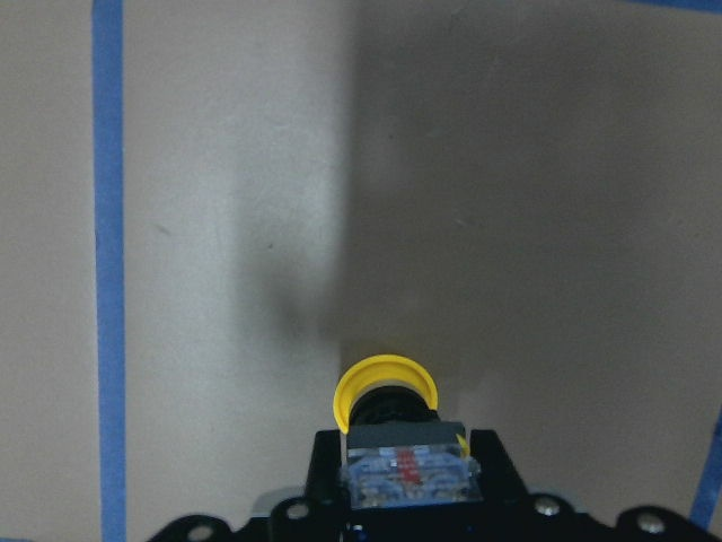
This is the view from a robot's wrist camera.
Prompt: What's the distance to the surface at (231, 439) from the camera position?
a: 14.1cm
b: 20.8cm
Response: b

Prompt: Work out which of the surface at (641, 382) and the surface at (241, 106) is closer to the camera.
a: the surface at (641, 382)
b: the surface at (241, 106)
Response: b

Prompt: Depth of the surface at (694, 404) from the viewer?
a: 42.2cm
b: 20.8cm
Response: b

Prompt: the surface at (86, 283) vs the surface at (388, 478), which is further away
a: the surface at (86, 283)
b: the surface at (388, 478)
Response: a

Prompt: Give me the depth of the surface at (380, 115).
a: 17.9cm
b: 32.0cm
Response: a

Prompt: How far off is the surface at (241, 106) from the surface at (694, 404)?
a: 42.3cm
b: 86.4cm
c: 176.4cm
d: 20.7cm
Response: d

